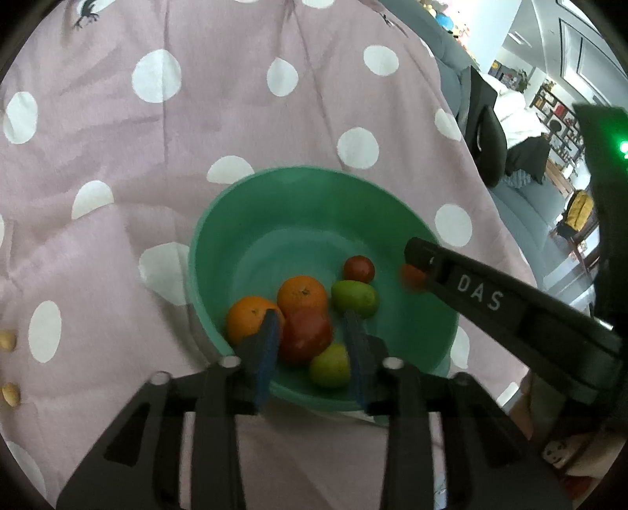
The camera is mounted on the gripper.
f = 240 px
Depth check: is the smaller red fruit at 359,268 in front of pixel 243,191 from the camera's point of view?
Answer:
nope
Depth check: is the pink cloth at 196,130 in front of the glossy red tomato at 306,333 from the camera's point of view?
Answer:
nope
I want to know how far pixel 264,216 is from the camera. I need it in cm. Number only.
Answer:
22.4
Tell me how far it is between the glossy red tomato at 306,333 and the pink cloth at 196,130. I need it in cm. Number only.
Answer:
29.2
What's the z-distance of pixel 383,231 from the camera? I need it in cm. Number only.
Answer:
24.5
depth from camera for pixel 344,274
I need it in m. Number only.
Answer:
0.236
